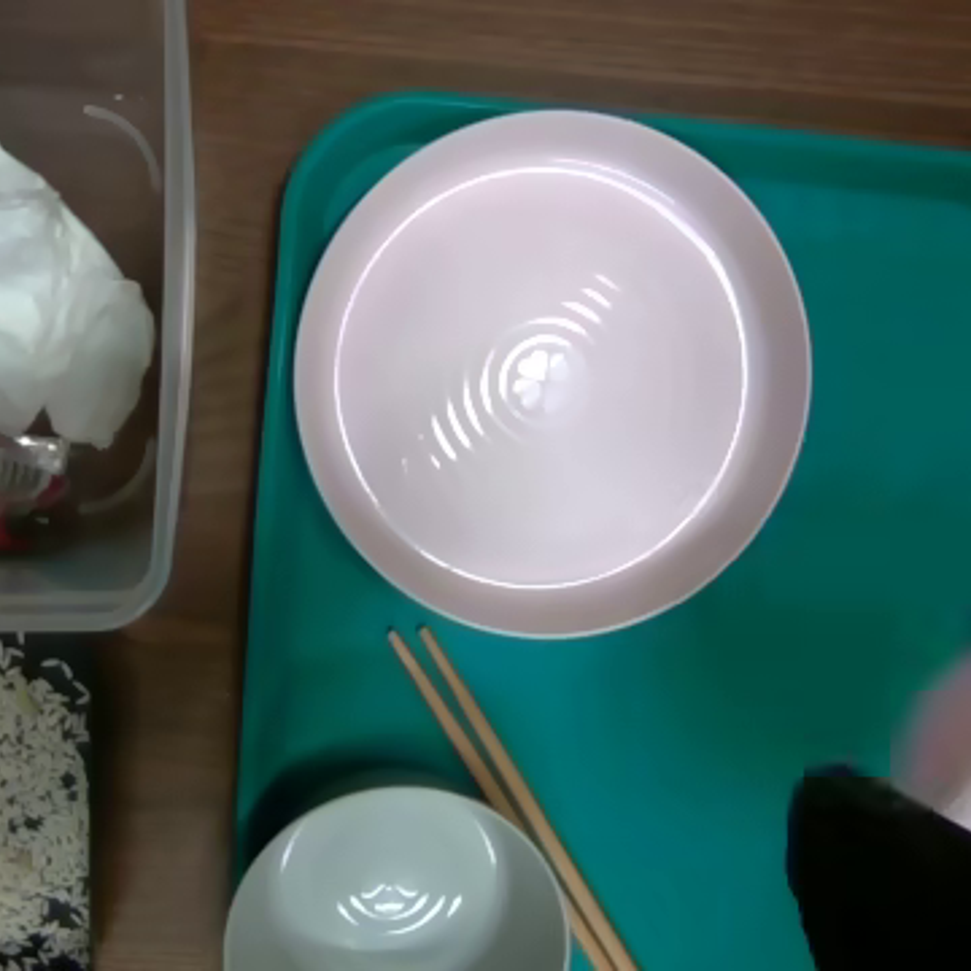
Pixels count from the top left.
Q1. How wide is the plate @ (554, 341) from the gripper's point of view, in m?
A1. 0.186

Q2. Let me know the depth of the thin wooden chopstick @ (405, 656). Report lengths in m.
A2. 0.335

Q3. How far away does the plate @ (554, 341) sit from the point where this was shot, in m?
A3. 0.326

